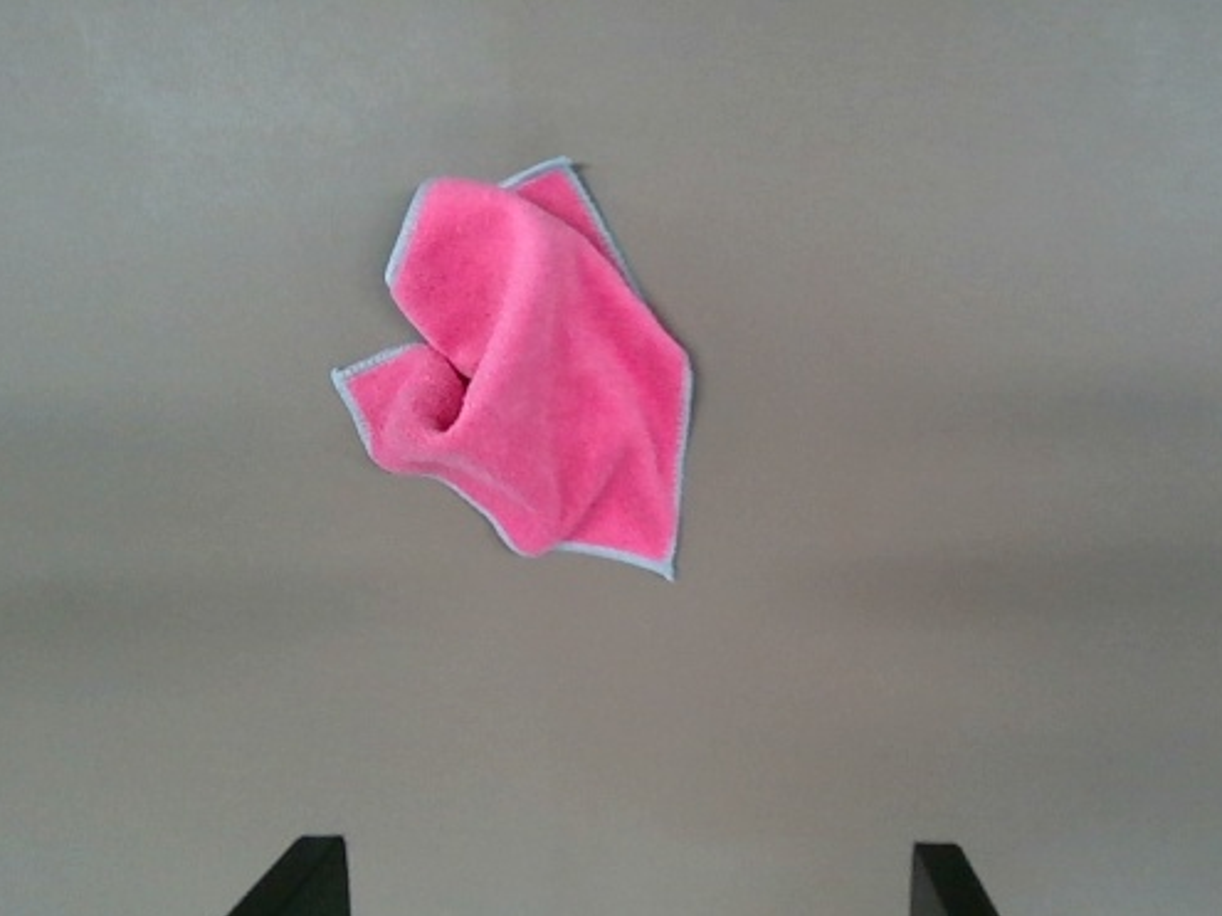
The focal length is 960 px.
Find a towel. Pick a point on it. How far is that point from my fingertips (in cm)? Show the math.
Where the fingertips would meet: at (639, 862), depth ≈ 16.4 cm
Towel: at (539, 401), depth ≈ 46.2 cm
Forward = object depth - fingertip depth = 46.2 - 16.4 = 29.8 cm
Right of the fingertips ≈ -6.8 cm
Down from the fingertips ≈ -11.5 cm
Distance = sqrt(forward^2 + right^2 + down^2) = sqrt(29.8^2 + (-6.8)^2 + (-11.5)^2) = 32.7 cm
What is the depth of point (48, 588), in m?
0.53
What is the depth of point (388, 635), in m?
0.54
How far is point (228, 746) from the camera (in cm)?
56.1
